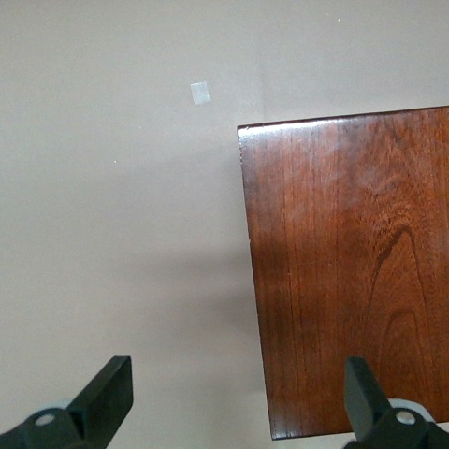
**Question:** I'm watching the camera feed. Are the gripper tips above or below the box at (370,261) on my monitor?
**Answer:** below

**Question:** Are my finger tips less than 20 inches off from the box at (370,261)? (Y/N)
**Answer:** Y

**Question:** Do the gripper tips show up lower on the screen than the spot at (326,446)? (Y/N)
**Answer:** N

